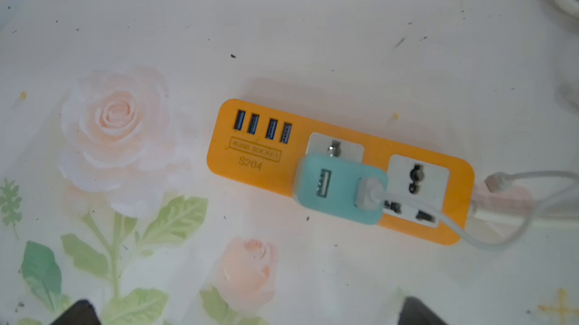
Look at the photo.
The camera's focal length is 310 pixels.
In 3D, how far are the fingertips from the teal plug adapter seen at (338,190)? Tell me briefly.
I'd put it at 7.2 cm.
Distance the end effector must still advance to draw level with the orange power strip seen at (256,154)? Tell me briefly.
Approx. 11.1 cm.
From the jaws, how far left or right is the orange power strip seen at (256,154)? Tell me briefly.
From here, 0.5 cm to the right.
